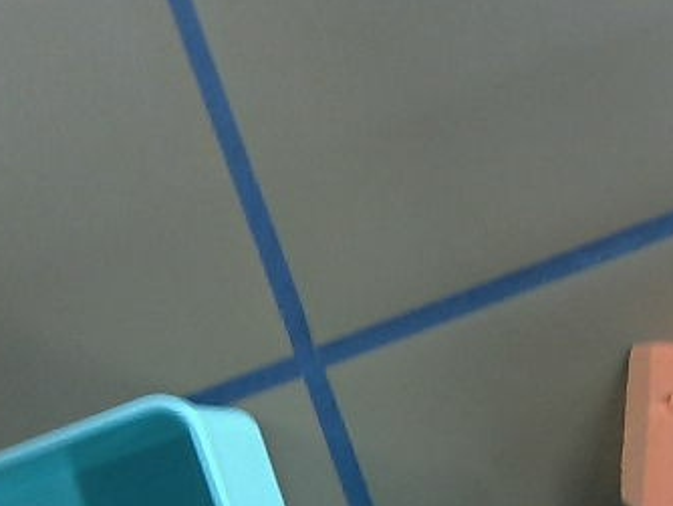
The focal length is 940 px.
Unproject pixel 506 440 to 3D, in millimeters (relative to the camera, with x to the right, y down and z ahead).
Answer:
(69, 77, 375)

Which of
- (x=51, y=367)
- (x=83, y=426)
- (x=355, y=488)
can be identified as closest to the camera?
(x=83, y=426)

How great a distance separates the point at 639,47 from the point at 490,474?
0.610 ft

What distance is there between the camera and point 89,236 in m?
0.411

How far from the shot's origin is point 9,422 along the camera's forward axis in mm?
408

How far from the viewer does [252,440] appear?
367 mm

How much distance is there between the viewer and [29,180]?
41.7 centimetres

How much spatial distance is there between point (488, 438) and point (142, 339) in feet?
0.496

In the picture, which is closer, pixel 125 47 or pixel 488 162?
pixel 488 162

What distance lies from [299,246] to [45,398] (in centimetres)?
12.5

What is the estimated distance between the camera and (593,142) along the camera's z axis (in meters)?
0.381

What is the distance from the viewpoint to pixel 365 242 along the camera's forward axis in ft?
1.287

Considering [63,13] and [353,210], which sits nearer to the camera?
[353,210]

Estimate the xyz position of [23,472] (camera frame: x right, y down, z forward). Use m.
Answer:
(-0.115, 0.081, 0.353)

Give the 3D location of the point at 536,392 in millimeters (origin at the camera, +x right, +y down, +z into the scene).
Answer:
(82, 57, 375)

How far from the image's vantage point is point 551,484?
0.370 metres

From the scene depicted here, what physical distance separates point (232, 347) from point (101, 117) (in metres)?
0.113

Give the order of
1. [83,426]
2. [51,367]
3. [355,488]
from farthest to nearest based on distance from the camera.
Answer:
[51,367], [355,488], [83,426]

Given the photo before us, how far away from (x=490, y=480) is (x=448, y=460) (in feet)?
0.063

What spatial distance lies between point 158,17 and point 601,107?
191 mm

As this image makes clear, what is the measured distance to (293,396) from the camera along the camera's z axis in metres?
0.391

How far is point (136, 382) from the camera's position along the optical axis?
15.80 inches
